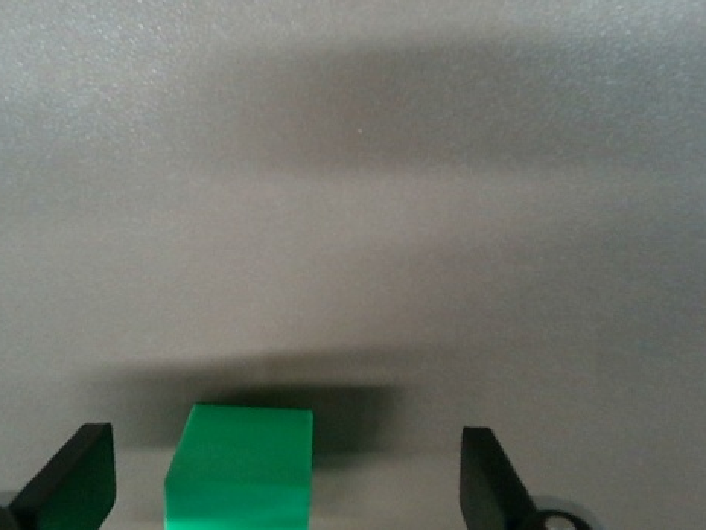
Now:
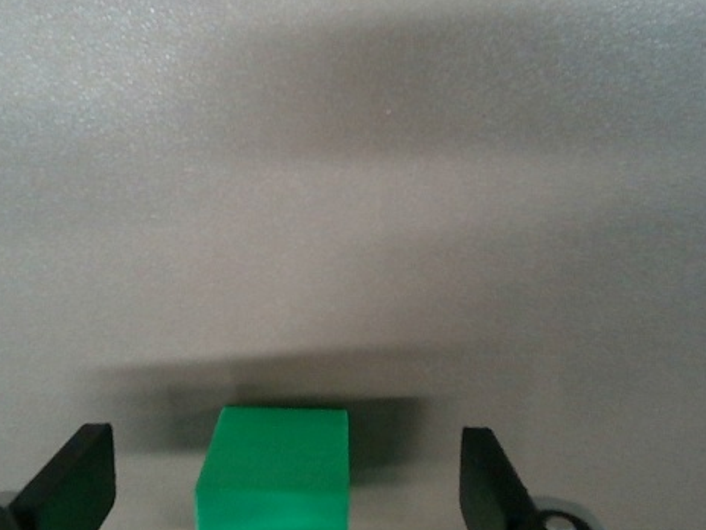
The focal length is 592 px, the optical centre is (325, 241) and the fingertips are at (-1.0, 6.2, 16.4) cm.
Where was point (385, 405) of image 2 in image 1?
[348, 406]
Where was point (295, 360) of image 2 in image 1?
[265, 361]
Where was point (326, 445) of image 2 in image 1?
[290, 442]
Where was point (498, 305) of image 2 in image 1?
[456, 315]
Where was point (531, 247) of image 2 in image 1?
[488, 262]
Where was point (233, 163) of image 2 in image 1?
[212, 173]
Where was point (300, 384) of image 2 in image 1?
[269, 383]
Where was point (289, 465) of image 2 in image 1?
[256, 460]
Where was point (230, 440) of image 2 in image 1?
[199, 437]
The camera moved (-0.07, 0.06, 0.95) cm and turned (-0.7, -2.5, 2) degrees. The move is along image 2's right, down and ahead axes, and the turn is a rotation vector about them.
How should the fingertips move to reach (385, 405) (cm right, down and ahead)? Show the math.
Match in image 1: (348, 406)
Lens distortion: small
With the camera's turn undone = (348, 406) rotated by (0.7, 2.5, -2) degrees = (379, 397)
Shift in y = 397 − 405 = -8 px, too small to triangulate
Depth ≈ 16.1 cm
Right of the camera = (x − centre x) × depth / focal length = (385 − 325) × 16.1 / 592 = 1.6 cm
Down from the camera = (y − centre y) × depth / focal length = (405 − 241) × 16.1 / 592 = 4.5 cm
From the fingertips = (right, down, depth) − fingertips = (1.6, 4.5, 16.1) − (-1.0, 6.2, 16.4) = (2.6, -1.7, -0.3) cm
Between the fingers? maybe
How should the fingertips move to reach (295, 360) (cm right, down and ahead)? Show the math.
Match in image 1: (265, 361)
Lens distortion: small
With the camera's turn undone = (265, 361) rotated by (0.7, 2.5, -2) degrees = (295, 355)
Shift in y = 355 − 360 = -5 px, too small to triangulate
Depth ≈ 15.9 cm
Right of the camera = (x − centre x) × depth / focal length = (295 − 325) × 15.9 / 592 = -0.8 cm
Down from the camera = (y − centre y) × depth / focal length = (360 − 241) × 15.9 / 592 = 3.2 cm
From the fingertips = (right, down, depth) − fingertips = (-0.8, 3.2, 15.9) − (-1.0, 6.2, 16.4) = (0.2, -3.0, -0.5) cm
Between the fingers? no
